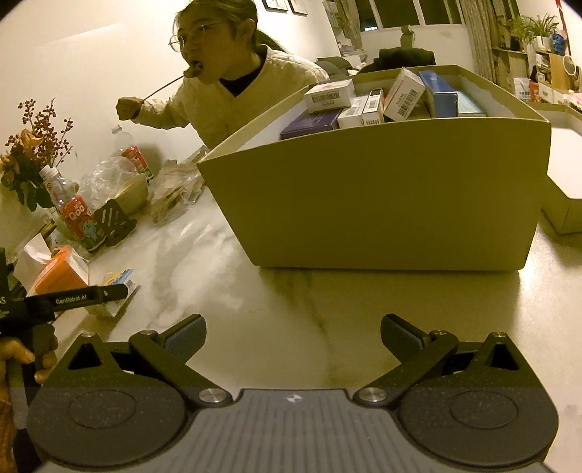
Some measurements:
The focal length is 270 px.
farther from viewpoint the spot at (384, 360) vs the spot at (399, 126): the spot at (384, 360)
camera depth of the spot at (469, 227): 15.0 cm
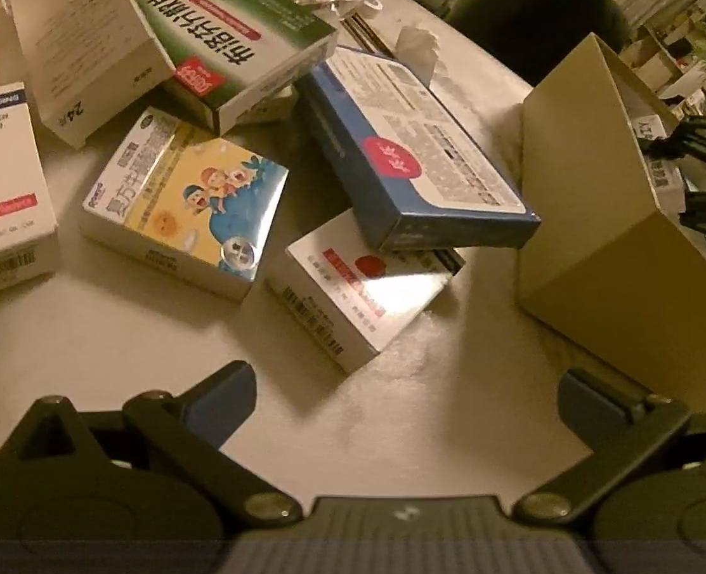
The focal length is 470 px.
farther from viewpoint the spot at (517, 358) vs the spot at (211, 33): the spot at (517, 358)
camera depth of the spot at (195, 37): 19.9 cm
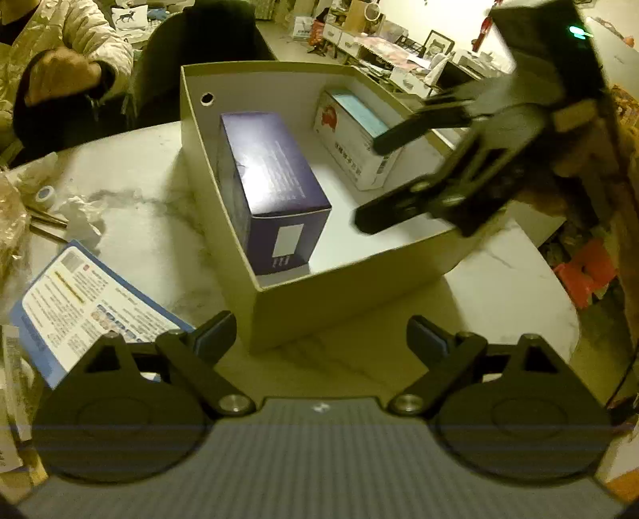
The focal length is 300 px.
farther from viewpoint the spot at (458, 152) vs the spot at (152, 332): the spot at (152, 332)
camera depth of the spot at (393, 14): 227.5 cm
